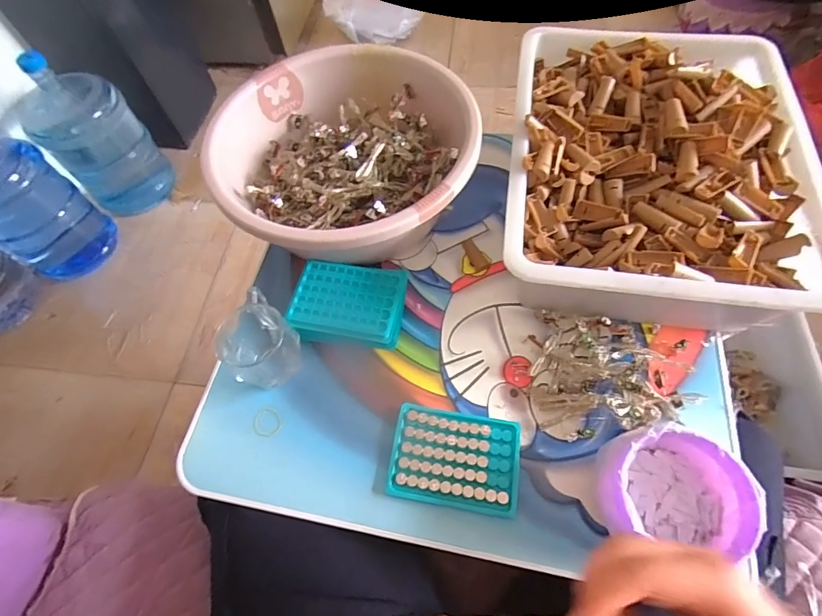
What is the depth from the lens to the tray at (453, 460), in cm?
44.0
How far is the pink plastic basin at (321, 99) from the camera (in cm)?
55.9
